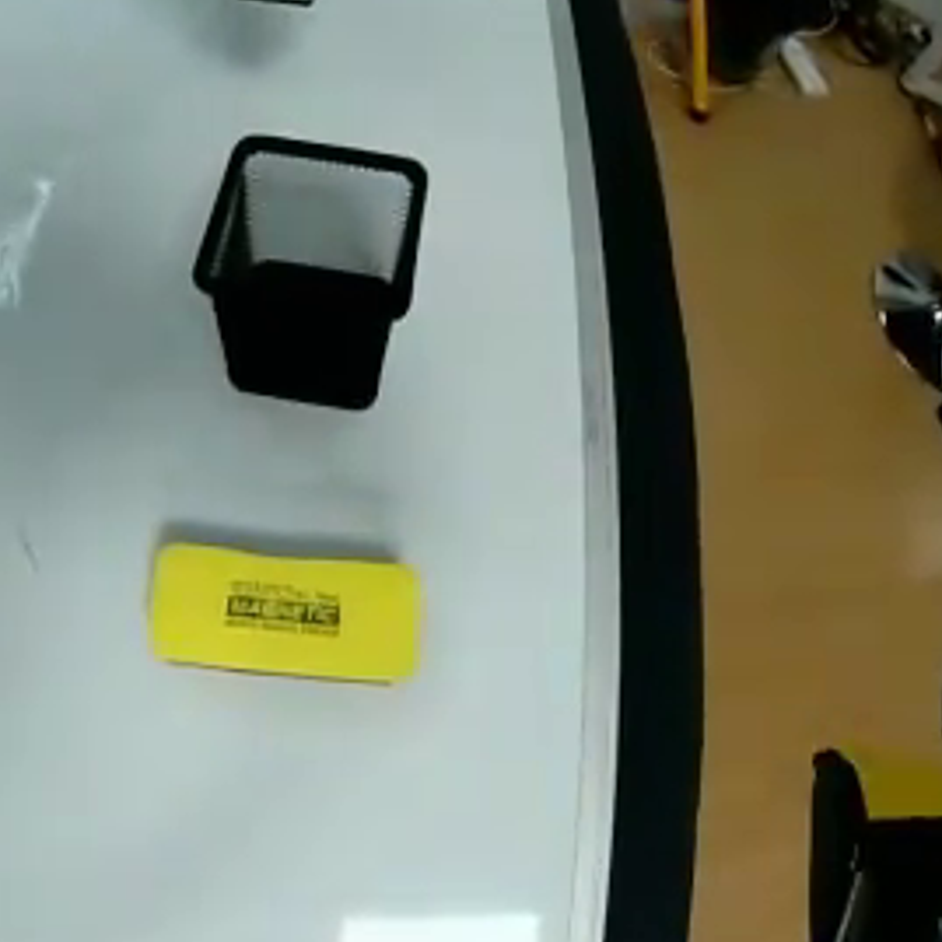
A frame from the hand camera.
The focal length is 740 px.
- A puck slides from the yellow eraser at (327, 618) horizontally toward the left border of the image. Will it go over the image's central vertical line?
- No.
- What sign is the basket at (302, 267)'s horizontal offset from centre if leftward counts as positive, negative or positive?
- Positive.
